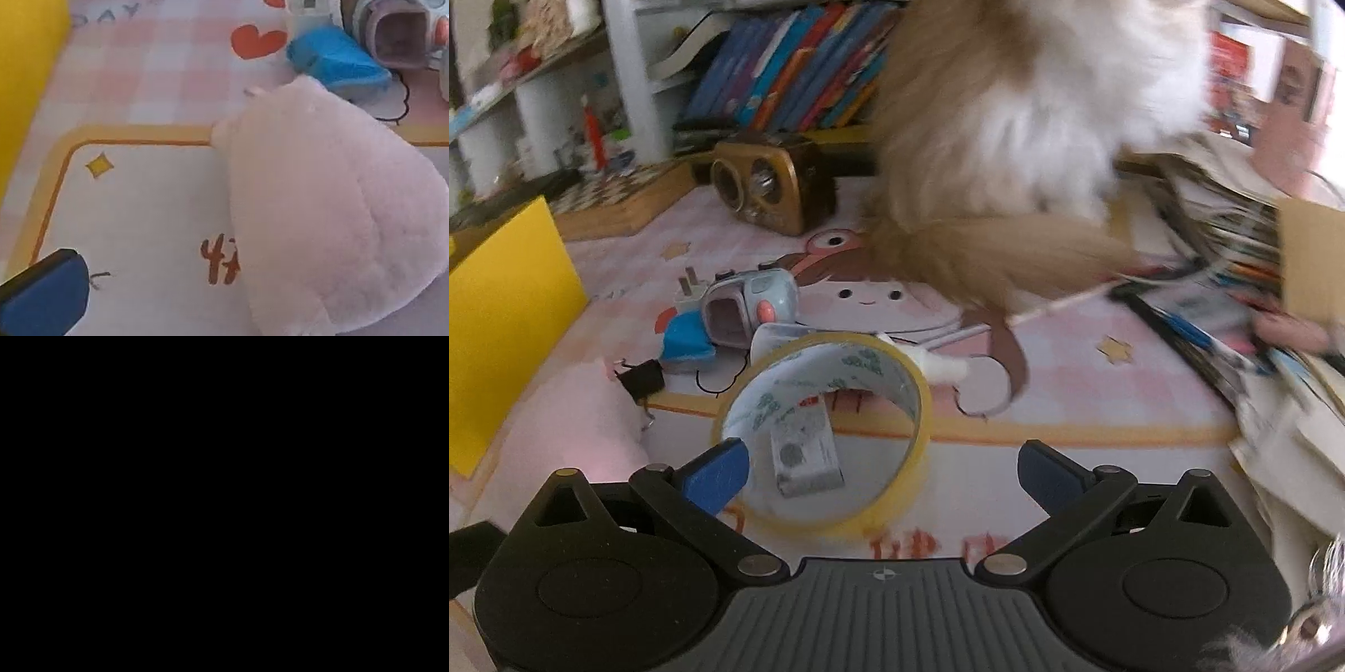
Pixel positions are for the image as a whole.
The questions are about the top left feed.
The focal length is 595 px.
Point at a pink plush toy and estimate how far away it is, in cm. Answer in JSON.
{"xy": [336, 205], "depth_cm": 18.0}
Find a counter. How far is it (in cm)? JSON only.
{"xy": [138, 117], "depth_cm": 30.6}
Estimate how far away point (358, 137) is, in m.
0.196
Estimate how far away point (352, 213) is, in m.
0.178
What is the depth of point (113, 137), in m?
0.296
